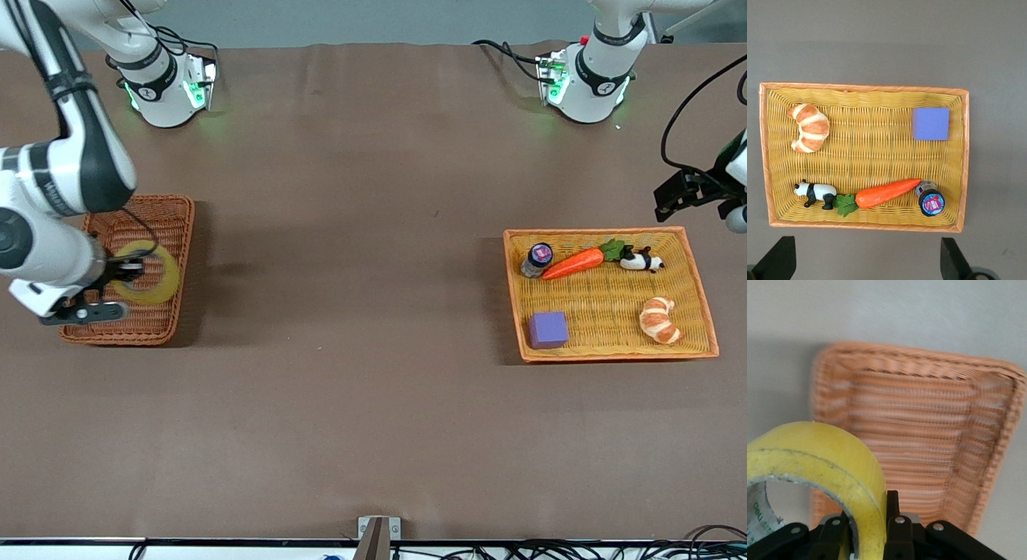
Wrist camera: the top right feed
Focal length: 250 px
Measured left/right from the fingertips, the orange-yellow tray basket located at 861,123 sits 3.7 centimeters left.
Measured along the approach axis, the fingertips are short of the orange-yellow tray basket located at 861,123 by 37.9 centimeters.
